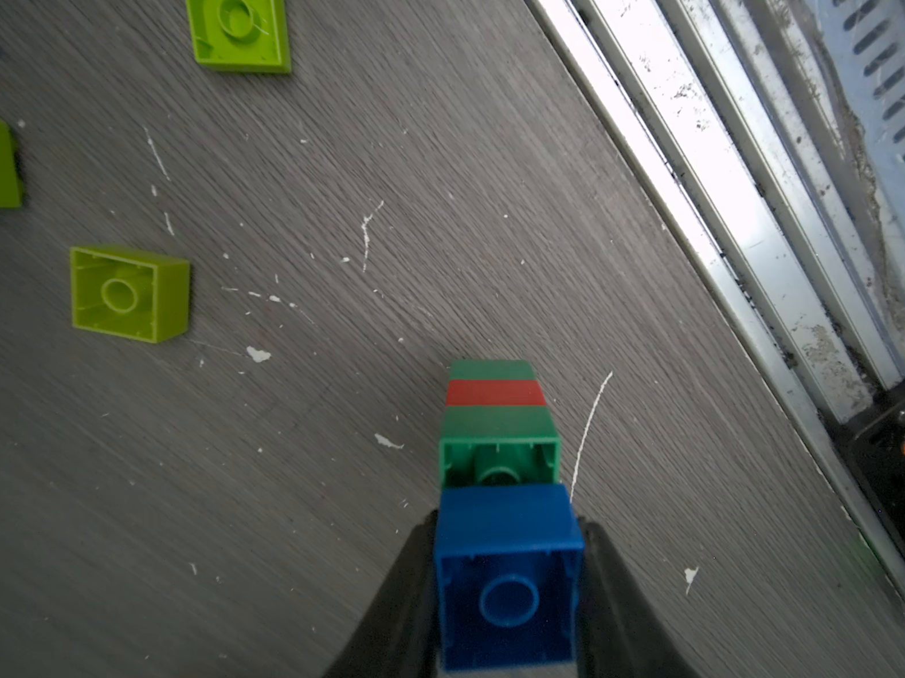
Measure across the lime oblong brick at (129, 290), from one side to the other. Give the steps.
Actual span ≈ 3.5 cm
Edge pixels: (128, 337), (130, 248)
Apparent span = √((130 − 128)² + (337 − 248)²) = 89 px
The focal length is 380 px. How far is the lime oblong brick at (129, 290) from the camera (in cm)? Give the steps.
Depth = focal length × actual span / apparent span = 380 × 3.5 / 89 = 14.9 cm
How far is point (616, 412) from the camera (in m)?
0.212
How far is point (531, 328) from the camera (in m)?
0.197
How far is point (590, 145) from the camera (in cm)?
17.9
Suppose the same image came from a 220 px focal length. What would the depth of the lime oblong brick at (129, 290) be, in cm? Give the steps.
Depth = focal length × actual span / apparent span = 220 × 3.5 / 89 = 8.7 cm
